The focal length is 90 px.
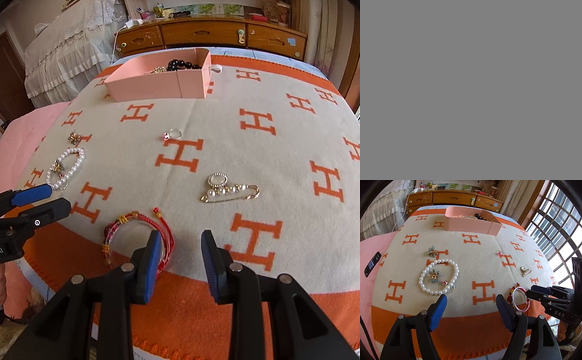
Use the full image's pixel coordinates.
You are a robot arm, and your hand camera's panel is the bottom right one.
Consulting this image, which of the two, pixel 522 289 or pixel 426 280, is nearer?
pixel 426 280

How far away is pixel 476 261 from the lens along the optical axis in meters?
0.185

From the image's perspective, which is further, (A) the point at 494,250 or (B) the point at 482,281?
(A) the point at 494,250

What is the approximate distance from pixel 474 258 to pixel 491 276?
0.054m

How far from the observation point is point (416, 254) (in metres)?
0.161

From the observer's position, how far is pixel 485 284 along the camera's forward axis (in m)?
0.162

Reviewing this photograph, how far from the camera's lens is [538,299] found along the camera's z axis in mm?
126

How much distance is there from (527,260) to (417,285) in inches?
12.51

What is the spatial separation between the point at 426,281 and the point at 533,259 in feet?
1.148

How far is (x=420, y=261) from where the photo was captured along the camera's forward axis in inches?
6.07

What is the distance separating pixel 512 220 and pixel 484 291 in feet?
1.917

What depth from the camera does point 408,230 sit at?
19.7cm

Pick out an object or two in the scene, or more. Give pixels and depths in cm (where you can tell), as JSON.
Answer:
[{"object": "white cable", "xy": [391, 234]}, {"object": "flower brooch", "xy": [431, 251], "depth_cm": 16.1}, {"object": "pink tray", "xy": [468, 225], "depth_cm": 21.7}, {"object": "pink-stone ring", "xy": [500, 252]}, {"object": "clear bangle", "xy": [519, 299]}, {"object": "pearl pin brooch", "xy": [525, 271], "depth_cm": 20.2}]

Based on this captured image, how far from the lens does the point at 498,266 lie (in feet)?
0.630

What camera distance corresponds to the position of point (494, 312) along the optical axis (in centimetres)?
13.7

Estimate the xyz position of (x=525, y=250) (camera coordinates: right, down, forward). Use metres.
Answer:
(0.210, -0.093, 0.273)

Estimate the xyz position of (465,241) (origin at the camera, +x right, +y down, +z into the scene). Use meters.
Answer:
(-0.014, -0.085, 0.212)

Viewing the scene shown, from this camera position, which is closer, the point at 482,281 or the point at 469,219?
the point at 482,281
